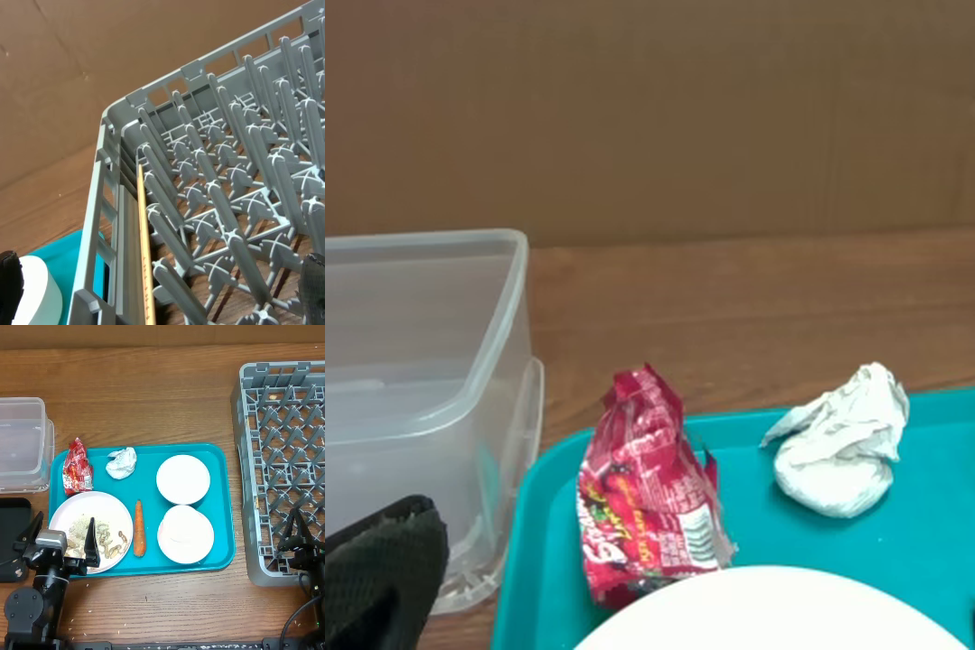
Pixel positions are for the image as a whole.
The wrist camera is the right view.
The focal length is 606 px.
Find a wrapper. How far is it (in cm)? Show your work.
Location: (648, 492)
Edge pixels: (576, 500), (713, 466)
Size in pixels = sqrt((713 - 576)^2 + (500 - 466)^2) = 141 px
Real size ≈ 7.0 cm
Depth = focal length * real size / size in pixels = 606 * 7.0 / 141 = 30.1 cm
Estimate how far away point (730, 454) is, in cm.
34.4
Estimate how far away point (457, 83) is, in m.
0.524
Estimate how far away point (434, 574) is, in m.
0.094
